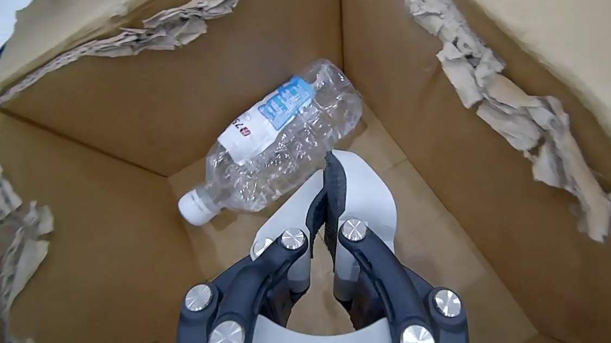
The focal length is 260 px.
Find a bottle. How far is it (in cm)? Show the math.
Position in the image: (278, 142)
Endpoints: (183, 215), (353, 87)
Span in the image = √((353 − 183)² + (215 − 87)²) = 213 px
Real span ≈ 18.0 cm
Distance = focal length × real span / span in the image = 260 × 18.0 / 213 = 22.0 cm
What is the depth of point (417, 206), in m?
0.23
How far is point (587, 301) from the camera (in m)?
0.13
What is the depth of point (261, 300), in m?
0.07
